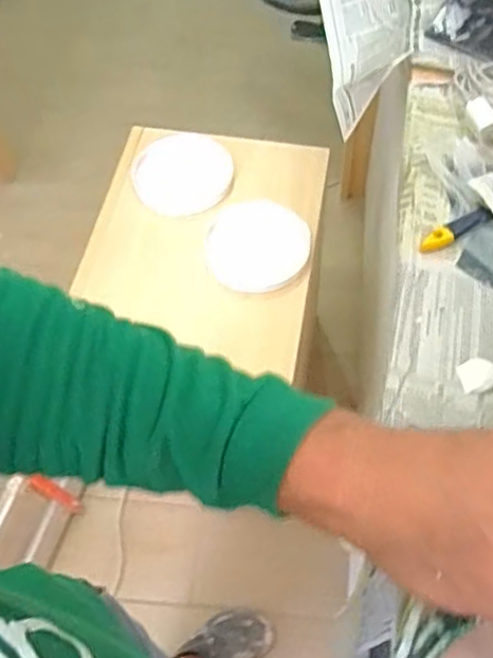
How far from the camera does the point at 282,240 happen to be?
1.093m

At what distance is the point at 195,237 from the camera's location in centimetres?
111.2

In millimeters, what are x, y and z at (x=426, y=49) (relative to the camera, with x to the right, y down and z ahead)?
(243, -376, 892)

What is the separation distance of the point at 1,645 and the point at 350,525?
6.22 inches

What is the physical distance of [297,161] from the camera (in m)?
1.201

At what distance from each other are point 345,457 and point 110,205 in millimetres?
990

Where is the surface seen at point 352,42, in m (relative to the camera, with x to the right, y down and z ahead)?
(0.169, -0.454, 1.062)

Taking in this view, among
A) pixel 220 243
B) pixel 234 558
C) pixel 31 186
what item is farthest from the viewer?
pixel 31 186

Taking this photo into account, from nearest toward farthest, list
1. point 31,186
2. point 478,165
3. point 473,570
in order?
point 473,570 → point 478,165 → point 31,186

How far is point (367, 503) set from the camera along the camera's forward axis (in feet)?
0.864

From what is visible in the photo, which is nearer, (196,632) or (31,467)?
(31,467)

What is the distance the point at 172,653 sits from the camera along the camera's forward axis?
1273 millimetres

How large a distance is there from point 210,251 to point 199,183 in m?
0.176

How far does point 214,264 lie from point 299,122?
4.791ft

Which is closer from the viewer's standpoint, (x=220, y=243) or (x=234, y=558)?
(x=220, y=243)

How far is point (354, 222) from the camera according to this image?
75.91 inches

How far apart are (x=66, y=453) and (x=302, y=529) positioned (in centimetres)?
113.0

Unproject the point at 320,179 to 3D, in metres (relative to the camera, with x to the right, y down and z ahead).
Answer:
(0.130, -0.263, 1.175)

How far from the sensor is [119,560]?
141.4cm

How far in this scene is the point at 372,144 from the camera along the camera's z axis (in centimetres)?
183.3

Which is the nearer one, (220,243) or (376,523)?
(376,523)

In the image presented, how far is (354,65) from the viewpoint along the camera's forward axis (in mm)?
1055

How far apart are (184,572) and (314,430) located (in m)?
1.206
